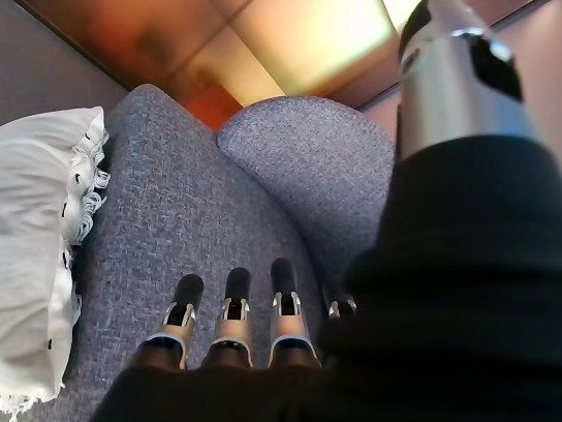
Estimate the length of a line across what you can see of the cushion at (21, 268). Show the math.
Actual size ≈ 36.5 cm
Edge pixels: (21, 119), (21, 413)
Size in pixels = 413 - 119 = 294 px
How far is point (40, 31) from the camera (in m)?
0.969
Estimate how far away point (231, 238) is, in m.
0.591
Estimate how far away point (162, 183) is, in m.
0.515
